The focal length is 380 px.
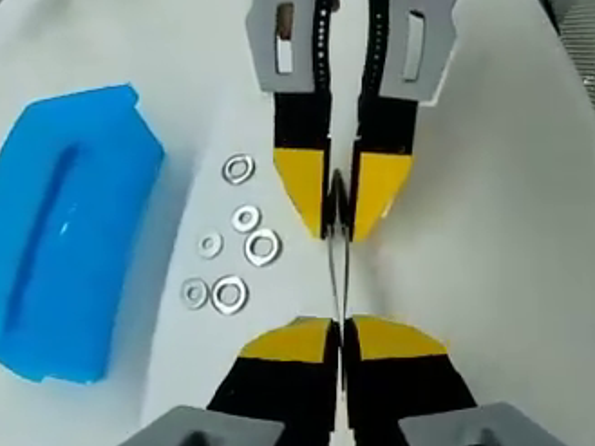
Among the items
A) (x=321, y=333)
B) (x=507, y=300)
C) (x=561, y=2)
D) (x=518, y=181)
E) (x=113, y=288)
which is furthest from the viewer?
(x=561, y=2)

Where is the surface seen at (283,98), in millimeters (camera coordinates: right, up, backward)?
(-6, 46, -138)

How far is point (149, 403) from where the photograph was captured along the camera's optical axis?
0.549ft

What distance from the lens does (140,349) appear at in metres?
0.18

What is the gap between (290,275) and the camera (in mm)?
181

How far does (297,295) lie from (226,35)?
0.729 ft

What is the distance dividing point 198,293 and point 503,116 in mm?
191

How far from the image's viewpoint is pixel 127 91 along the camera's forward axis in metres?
0.20

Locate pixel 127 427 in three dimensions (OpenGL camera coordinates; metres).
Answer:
(-0.088, -0.109, -0.164)

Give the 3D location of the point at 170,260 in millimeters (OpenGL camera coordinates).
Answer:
(-68, -22, -200)

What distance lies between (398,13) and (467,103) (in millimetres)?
101

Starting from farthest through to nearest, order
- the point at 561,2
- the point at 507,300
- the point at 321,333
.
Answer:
the point at 561,2 > the point at 507,300 > the point at 321,333

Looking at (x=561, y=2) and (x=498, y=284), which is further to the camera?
(x=561, y=2)

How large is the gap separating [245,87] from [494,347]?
216mm

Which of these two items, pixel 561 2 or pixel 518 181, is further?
pixel 561 2

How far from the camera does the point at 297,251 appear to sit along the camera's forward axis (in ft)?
0.61

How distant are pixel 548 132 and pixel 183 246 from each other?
0.690 feet

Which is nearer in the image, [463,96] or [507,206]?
[507,206]

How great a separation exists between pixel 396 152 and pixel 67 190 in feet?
0.76

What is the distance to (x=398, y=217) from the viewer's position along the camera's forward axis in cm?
17.8

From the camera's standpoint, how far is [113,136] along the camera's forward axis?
236 millimetres

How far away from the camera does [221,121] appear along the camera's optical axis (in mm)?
237

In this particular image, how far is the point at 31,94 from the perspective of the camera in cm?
33.8
